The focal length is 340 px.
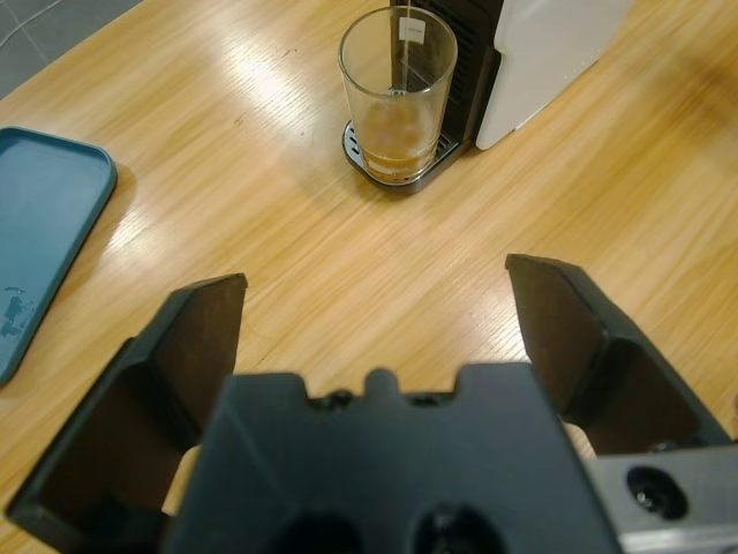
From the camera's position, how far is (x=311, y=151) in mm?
319

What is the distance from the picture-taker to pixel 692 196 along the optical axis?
28.9 cm

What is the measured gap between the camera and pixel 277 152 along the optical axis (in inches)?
12.60

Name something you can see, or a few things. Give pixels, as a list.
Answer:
- tumbler (399, 92)

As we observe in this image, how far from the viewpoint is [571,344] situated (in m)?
0.086

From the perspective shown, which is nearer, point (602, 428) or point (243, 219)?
point (602, 428)

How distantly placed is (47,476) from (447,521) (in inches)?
2.39

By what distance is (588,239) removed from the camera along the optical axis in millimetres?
284

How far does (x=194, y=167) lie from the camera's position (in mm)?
320

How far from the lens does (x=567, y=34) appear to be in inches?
9.40

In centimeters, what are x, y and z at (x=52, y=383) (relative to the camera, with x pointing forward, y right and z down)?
(27.3, -26.3, 6.9)

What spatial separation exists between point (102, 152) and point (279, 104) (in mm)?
171

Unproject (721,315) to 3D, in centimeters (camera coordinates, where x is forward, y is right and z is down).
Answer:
(26.2, 26.9, 1.3)

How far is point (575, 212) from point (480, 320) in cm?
12.7

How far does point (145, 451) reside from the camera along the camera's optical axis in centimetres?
7.4

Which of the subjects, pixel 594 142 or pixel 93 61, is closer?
pixel 594 142

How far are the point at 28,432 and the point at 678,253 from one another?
544 millimetres

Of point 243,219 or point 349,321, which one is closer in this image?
point 349,321
